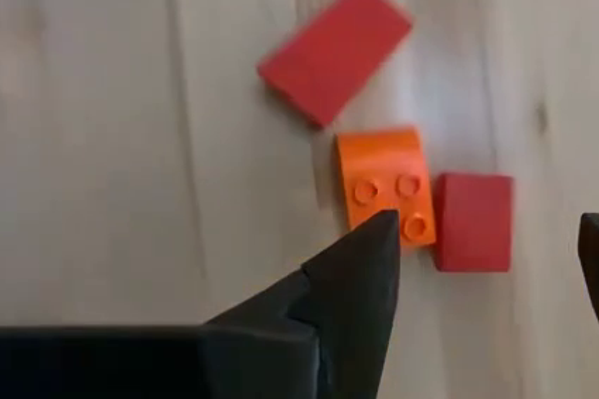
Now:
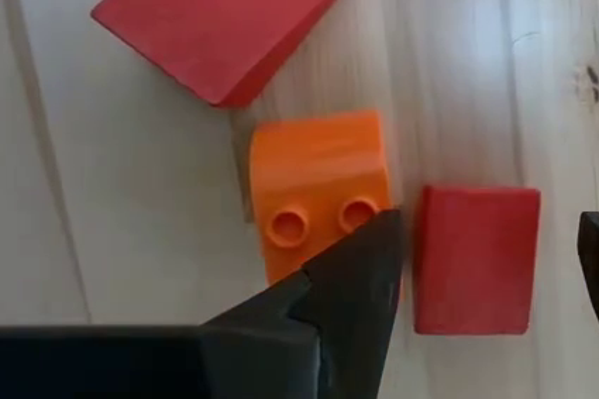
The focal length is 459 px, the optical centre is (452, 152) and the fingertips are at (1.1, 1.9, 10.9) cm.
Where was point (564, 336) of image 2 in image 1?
[531, 269]
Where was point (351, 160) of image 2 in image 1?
[404, 153]
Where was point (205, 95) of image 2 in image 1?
[317, 116]
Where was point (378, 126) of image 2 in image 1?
[417, 134]
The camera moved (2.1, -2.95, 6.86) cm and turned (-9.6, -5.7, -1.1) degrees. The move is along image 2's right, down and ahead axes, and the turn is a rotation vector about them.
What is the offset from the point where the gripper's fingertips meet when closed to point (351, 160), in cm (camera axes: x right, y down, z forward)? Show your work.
Match in image 1: (404, 153)
Lens distortion: small
Without the rotation = (404, 153) rotated by (9.6, 5.7, 1.1) degrees = (450, 75)
Shift in x = 450 - 351 = 99 px
Pixels from centre = 450 - 452 = -2 px
Depth = (focal length * move right - pixels from centre * move ahead) / shift = (459 * 2.1 - (-2) * 6.86) / 99 = (963.9 - (-13.72)) / 99 = 977.62 / 99 = 9.9 cm
Right of the camera = (x - centre x) * depth / focal length = (351 - 452) * 9.9 / 459 = -2.2 cm
Down from the camera = (y - centre y) * depth / focal length = (160 - 152) * 9.9 / 459 = 0.2 cm
From the fingertips = (right, down, depth) - fingertips = (-2.2, 0.2, 9.9) - (1.1, 1.9, 10.9) = (-3.3, -1.7, -1.0) cm
Between the fingers? no
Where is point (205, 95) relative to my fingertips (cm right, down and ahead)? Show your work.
Match in image 1: (317, 116)
Lens distortion: small
Without the rotation = (317, 116) rotated by (9.6, 5.7, 1.1) degrees = (364, 36)
Shift in x = 364 - 205 = 159 px
Pixels from centre = 364 - 452 = -88 px
Depth = (focal length * move right - pixels from centre * move ahead) / shift = (459 * 2.1 - (-88) * 6.86) / 159 = (963.9 - (-603.68)) / 159 = 1567.58 / 159 = 9.9 cm
Right of the camera = (x - centre x) * depth / focal length = (205 - 452) * 9.9 / 459 = -5.3 cm
Down from the camera = (y - centre y) * depth / focal length = (95 - 152) * 9.9 / 459 = -1.2 cm
From the fingertips = (right, down, depth) - fingertips = (-5.3, -1.2, 9.9) - (1.1, 1.9, 10.9) = (-6.4, -3.1, -1.0) cm
Between the fingers? no
